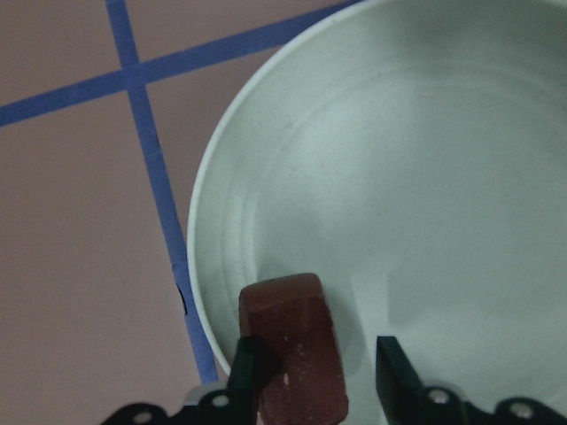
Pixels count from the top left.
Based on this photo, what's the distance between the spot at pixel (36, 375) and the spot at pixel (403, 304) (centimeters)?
20.6
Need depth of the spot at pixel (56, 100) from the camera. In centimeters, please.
20.3
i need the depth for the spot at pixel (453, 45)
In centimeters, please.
15.7
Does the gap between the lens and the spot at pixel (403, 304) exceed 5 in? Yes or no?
yes
